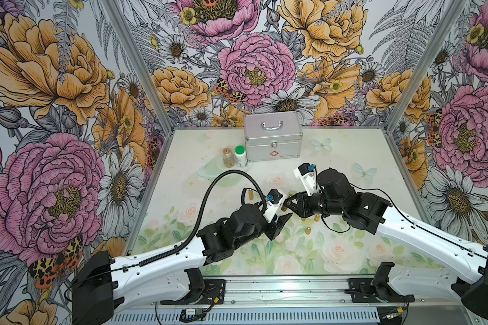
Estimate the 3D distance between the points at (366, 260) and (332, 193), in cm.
43.2
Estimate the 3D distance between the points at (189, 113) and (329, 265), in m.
0.95
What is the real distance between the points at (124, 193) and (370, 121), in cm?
121.4
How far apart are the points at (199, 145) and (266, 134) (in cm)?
37.2
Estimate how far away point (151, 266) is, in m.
0.47
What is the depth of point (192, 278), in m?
0.65
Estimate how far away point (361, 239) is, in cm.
86.8
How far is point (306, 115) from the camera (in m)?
1.22
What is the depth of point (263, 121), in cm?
103.6
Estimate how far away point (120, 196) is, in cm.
86.9
